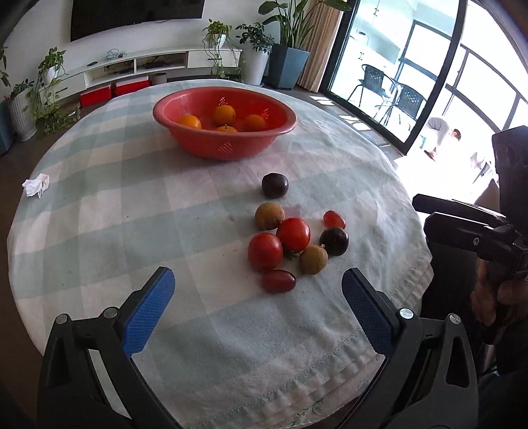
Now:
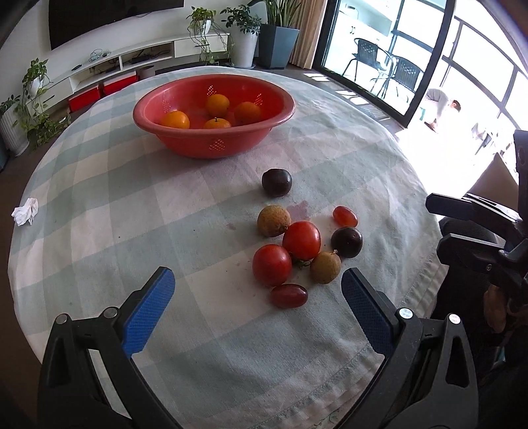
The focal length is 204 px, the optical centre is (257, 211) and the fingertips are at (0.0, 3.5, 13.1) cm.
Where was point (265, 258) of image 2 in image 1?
[259, 244]
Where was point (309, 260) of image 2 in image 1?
[299, 252]
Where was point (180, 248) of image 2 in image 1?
[183, 232]
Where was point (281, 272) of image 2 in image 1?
[273, 257]
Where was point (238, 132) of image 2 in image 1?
[246, 136]
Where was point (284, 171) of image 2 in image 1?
[282, 176]
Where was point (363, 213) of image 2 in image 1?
[351, 219]
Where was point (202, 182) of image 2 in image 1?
[208, 179]
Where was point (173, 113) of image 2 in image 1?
[187, 116]
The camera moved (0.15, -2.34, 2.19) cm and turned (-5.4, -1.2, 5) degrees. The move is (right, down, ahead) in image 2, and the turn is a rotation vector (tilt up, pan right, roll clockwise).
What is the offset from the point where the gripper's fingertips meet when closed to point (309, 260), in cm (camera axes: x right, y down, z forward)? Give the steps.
In image 1: (299, 252)
Lens distortion: small
Corrected for the turn = (299, 252) rotated by (5.4, 1.2, -5) degrees = (305, 229)
Shift in y = 229 − 260 = -31 px
Pixels from centre = 229 − 211 = 18 px
Depth = (focal length × move down − pixels from centre × move ahead) / shift = (204 × (-2.34) − 18 × 2.19) / (-31) = (-477.36 − 39.42) / (-31) = -516.78 / (-31) = 16.7 cm
Right of the camera ≈ 4.4 cm
Down from the camera ≈ 4.2 cm
From the fingertips = (right, down, depth) − fingertips = (4.4, 4.2, 16.7) − (0.0, 3.5, 13.1) = (4.4, 0.7, 3.6) cm
Between the fingers? no
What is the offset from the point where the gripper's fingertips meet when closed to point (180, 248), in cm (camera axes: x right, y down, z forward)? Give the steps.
In image 1: (183, 232)
Lens distortion: small
Corrected for the turn = (183, 232) rotated by (5.4, 1.2, -5) degrees = (190, 219)
Shift in y = 219 − 248 = -29 px
Pixels from centre = 219 − 211 = 8 px
Depth = (focal length × move down − pixels from centre × move ahead) / shift = (204 × (-2.34) − 8 × 2.19) / (-29) = (-477.36 − 17.52) / (-29) = -494.88 / (-29) = 17.1 cm
Right of the camera ≈ -6.9 cm
Down from the camera ≈ 3.3 cm
From the fingertips = (right, down, depth) − fingertips = (-6.9, 3.3, 17.1) − (0.0, 3.5, 13.1) = (-6.9, -0.2, 4.0) cm
Between the fingers? no
